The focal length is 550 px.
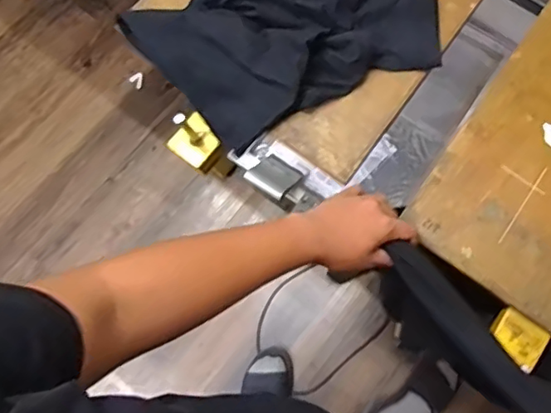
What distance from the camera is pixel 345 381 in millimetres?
1484

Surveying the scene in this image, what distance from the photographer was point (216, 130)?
753 mm

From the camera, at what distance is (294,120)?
74.1 cm

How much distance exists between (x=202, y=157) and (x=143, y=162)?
3.096 feet

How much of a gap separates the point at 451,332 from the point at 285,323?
0.84m

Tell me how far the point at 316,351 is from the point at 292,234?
1.00 metres

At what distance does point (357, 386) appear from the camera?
147.6 centimetres

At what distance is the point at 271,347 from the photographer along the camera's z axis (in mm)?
1501

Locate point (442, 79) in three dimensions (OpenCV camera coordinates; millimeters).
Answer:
(447, -337, 1384)

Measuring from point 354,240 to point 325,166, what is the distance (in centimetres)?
14.0

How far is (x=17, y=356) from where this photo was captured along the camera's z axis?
0.36 meters

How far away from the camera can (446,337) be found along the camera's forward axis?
28.51 inches

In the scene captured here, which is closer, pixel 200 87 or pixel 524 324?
pixel 524 324

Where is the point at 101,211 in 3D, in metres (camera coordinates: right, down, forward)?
(-0.460, 0.002, 1.657)

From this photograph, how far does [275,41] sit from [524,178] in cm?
36.9

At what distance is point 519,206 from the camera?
66.8 cm

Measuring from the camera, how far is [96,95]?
1769 millimetres

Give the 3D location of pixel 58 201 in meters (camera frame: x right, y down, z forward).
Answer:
(-0.584, -0.027, 1.693)

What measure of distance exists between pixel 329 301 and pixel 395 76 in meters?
0.89
